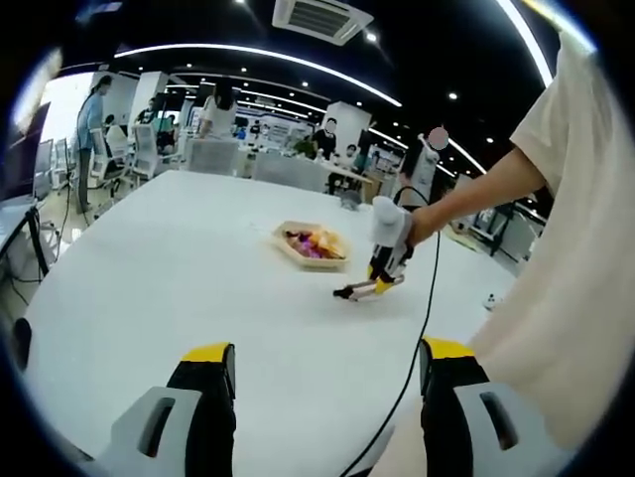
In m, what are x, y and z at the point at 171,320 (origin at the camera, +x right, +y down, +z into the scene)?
(-0.219, 0.109, 0.231)

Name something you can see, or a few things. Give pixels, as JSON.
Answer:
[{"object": "container", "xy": [313, 243]}]

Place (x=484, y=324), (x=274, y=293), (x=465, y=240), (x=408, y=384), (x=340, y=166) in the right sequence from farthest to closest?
(x=340, y=166) → (x=465, y=240) → (x=484, y=324) → (x=274, y=293) → (x=408, y=384)

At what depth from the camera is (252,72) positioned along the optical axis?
12.098 feet

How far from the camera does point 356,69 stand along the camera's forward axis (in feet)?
9.548

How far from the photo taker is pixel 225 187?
2.713 ft

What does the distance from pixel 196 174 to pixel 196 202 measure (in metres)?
0.422

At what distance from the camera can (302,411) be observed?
18.9cm

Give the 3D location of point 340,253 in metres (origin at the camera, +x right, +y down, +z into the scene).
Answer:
(0.047, 0.024, 0.556)

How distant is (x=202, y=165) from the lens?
5.002ft

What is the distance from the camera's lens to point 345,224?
0.841 metres

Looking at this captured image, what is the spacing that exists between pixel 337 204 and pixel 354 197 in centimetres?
9.6

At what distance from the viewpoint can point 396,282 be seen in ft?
1.357

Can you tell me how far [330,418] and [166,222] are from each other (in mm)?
563

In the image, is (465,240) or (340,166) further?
(340,166)

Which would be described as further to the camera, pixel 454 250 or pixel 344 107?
pixel 344 107

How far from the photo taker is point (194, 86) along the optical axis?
11.797 ft

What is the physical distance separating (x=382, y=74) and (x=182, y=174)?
3.896m
